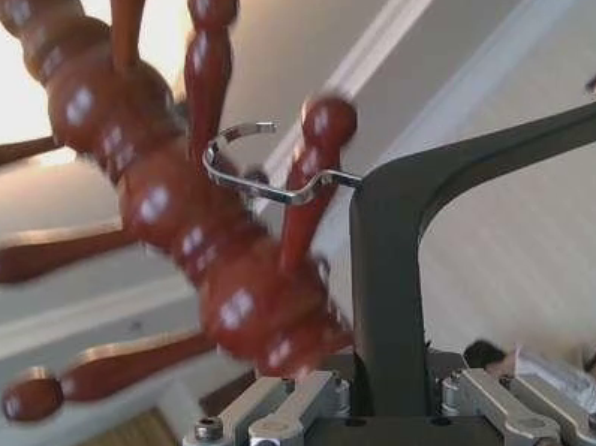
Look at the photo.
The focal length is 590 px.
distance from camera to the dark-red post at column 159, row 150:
38.2 cm.
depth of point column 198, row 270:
37.2 cm.
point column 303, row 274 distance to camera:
36.0 cm.
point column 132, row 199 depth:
37.7 cm.
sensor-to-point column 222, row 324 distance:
35.4 cm.
